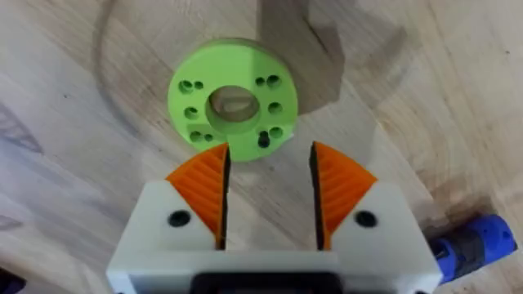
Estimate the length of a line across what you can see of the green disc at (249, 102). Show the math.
Real size ≈ 8.6 cm
Edges: (172, 79), (296, 117)
Size in the image = sqrt((296 - 172)^2 + (117 - 79)^2) = 130 px
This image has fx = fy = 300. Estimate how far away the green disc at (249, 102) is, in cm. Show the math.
Distance = focal length * real size / size in the image = 300 * 8.6 / 130 = 19.8 cm
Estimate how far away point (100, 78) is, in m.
0.21
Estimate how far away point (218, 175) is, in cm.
17.5
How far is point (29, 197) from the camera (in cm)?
27.1
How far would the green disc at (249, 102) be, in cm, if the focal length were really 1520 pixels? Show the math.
Distance = focal length * real size / size in the image = 1520 * 8.6 / 130 = 100.6 cm
